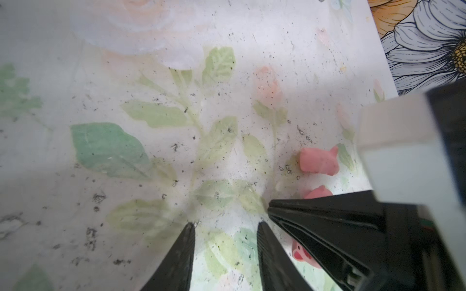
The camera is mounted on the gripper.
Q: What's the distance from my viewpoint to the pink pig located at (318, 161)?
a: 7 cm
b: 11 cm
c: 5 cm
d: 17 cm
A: d: 17 cm
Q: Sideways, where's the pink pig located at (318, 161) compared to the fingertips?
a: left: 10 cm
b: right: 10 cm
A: b: right: 10 cm
